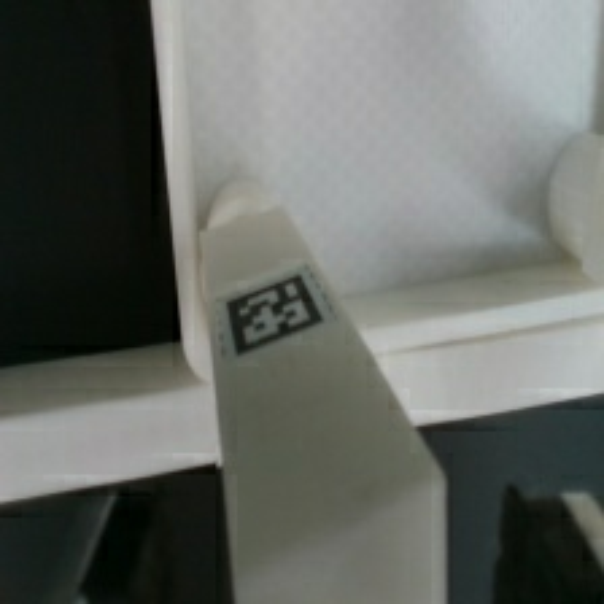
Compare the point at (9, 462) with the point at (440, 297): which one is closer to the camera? point at (9, 462)
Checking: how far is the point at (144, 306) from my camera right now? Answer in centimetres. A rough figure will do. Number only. 19
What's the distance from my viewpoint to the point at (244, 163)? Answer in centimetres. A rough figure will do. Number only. 18
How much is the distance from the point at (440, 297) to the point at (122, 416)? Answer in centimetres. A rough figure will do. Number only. 14
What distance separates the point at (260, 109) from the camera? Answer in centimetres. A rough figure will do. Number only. 18
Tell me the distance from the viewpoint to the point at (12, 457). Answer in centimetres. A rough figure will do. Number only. 16
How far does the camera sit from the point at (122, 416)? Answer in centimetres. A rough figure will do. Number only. 17
